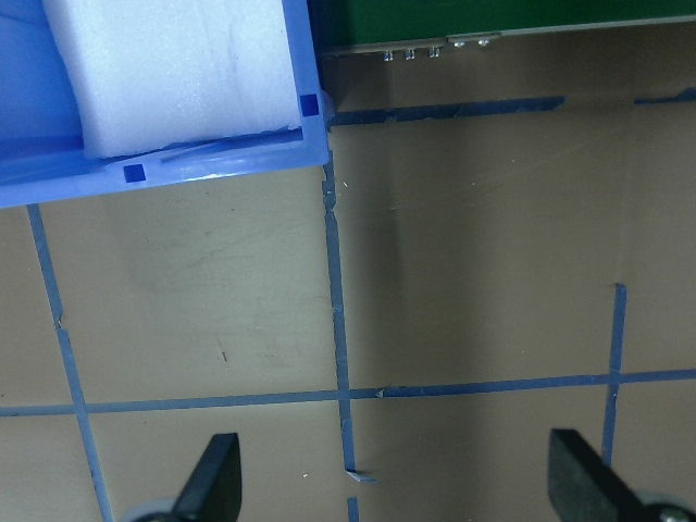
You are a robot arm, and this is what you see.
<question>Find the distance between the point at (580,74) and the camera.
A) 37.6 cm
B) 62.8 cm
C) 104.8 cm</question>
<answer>A) 37.6 cm</answer>
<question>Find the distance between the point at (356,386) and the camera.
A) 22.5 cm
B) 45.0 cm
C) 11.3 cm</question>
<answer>B) 45.0 cm</answer>
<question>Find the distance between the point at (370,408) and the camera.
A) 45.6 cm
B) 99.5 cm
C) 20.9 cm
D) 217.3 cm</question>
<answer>A) 45.6 cm</answer>
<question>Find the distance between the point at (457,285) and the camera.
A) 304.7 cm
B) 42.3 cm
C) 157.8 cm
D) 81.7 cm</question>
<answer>B) 42.3 cm</answer>
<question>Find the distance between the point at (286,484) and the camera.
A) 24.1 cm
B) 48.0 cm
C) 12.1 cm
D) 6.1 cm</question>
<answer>B) 48.0 cm</answer>
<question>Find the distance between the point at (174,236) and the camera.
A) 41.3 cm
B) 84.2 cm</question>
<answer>A) 41.3 cm</answer>
